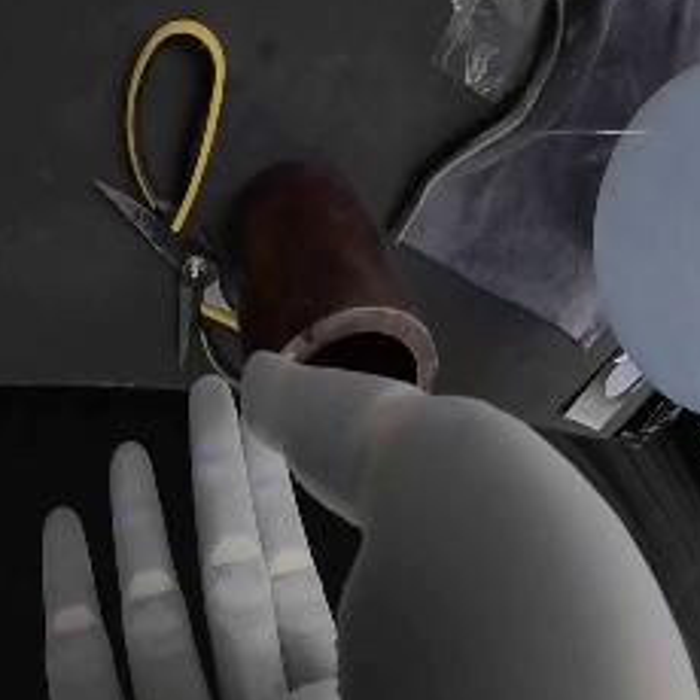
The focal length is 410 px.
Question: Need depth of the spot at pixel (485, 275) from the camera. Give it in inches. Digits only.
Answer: 12.6

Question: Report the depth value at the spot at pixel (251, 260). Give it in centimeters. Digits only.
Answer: 19.6

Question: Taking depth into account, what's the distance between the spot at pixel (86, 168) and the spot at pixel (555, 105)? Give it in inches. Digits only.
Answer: 10.1

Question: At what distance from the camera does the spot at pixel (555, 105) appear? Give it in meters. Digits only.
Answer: 0.218

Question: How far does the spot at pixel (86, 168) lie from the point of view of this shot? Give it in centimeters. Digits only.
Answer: 18.7

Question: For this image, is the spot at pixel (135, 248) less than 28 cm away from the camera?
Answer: Yep

